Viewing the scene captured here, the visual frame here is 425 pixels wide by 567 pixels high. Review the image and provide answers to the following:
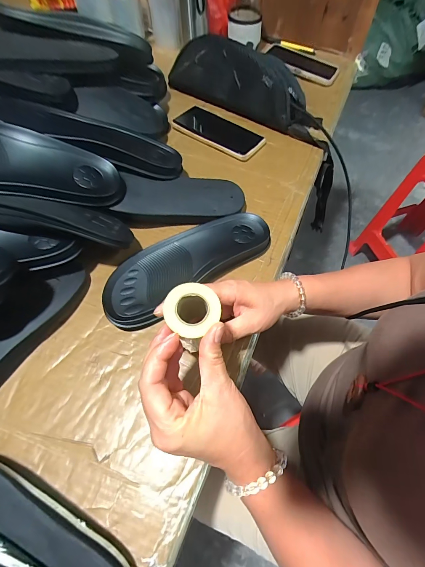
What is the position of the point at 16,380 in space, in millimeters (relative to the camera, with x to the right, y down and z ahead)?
(-216, 112, 330)

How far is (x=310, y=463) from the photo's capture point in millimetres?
354

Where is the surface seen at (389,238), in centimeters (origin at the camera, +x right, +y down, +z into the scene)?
(93.8, -22.6, 144.7)

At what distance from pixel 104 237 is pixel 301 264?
3.636 ft

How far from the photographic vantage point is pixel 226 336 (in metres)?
0.297

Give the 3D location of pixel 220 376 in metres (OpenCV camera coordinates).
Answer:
(0.007, 0.078, 0.223)

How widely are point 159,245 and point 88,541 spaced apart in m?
0.324

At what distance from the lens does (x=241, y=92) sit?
0.561 metres

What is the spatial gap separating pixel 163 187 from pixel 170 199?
2.5cm

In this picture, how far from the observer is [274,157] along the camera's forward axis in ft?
1.759

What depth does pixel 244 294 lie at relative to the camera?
305 mm

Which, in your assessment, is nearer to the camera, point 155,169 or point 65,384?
point 65,384

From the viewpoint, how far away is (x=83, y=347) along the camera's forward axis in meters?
0.349

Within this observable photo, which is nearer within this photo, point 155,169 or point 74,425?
point 74,425

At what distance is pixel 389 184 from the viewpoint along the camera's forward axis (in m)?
1.626

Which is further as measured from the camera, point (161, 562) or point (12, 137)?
point (12, 137)

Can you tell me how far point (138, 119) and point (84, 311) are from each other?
33.6 centimetres

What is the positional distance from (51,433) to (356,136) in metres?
2.160

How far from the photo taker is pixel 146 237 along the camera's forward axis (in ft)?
1.460

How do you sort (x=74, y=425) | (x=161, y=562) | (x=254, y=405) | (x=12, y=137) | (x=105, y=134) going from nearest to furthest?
(x=161, y=562) < (x=74, y=425) < (x=12, y=137) < (x=105, y=134) < (x=254, y=405)

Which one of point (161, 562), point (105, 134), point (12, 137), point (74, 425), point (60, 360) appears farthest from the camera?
point (105, 134)

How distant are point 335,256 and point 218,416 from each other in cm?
129.6

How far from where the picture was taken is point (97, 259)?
0.414 metres
